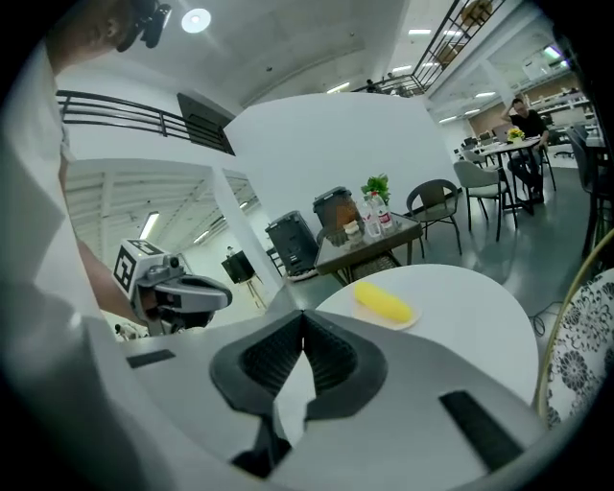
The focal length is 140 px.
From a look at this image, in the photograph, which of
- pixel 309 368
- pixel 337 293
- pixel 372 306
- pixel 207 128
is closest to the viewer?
pixel 309 368

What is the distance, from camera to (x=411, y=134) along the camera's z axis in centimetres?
185.3

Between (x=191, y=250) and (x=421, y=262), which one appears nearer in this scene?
(x=421, y=262)

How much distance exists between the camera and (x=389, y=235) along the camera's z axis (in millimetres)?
671

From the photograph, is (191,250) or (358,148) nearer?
(358,148)

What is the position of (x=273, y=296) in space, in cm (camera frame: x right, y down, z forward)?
(-54.1, 93.1, 237.2)

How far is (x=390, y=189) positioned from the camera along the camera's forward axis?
2186 mm

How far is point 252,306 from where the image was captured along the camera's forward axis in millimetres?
2703

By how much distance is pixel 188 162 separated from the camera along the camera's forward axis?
1.59m

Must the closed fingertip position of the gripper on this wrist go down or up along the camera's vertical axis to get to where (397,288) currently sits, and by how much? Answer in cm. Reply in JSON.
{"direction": "down", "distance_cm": 6.5}

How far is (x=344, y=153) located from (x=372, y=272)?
83.53 inches

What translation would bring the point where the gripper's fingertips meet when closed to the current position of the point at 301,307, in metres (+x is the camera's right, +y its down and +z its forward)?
(-0.037, 0.723, 1.543)

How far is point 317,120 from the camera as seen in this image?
7.010 feet

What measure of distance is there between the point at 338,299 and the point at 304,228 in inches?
74.59

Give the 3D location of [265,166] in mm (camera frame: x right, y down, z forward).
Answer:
(-787, -1500, 2600)

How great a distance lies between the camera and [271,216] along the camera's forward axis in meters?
2.87

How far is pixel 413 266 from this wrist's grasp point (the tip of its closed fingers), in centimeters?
41.6

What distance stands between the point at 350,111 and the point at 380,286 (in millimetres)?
2964

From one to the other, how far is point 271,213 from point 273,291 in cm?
150.5

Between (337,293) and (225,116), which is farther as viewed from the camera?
(225,116)

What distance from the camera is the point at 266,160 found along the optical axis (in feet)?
8.39

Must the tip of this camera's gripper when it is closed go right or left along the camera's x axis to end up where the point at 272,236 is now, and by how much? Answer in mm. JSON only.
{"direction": "left", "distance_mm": 501}

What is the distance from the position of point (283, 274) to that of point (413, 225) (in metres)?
2.71

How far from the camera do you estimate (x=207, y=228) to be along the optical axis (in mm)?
5066

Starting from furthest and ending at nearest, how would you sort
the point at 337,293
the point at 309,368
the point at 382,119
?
the point at 382,119, the point at 337,293, the point at 309,368

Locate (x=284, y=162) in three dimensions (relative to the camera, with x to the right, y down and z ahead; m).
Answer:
(-0.390, -1.493, 2.481)

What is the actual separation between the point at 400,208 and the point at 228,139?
3804 mm
